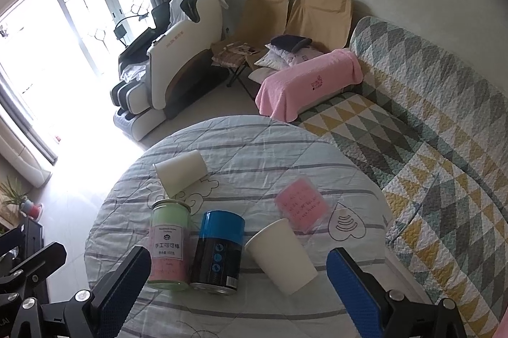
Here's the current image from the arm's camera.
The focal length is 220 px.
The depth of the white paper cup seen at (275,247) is 27 centimeters.
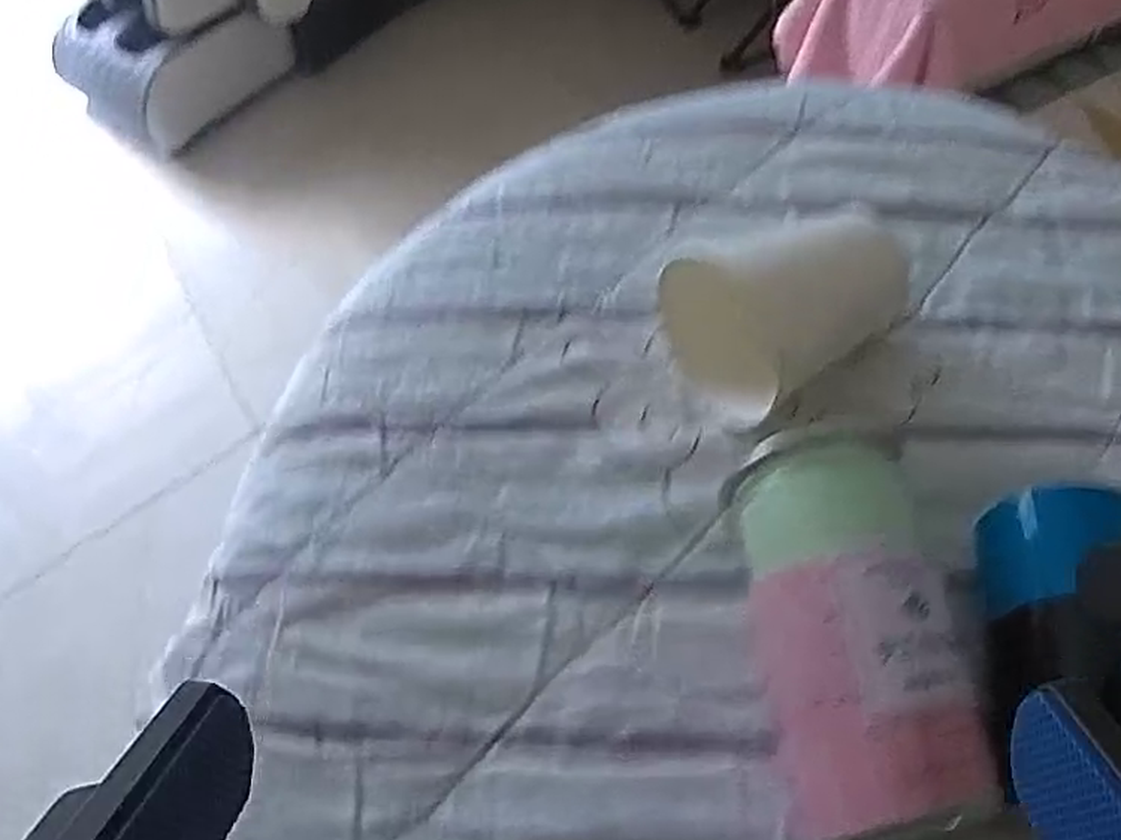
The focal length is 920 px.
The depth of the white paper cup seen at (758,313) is 33 centimeters.
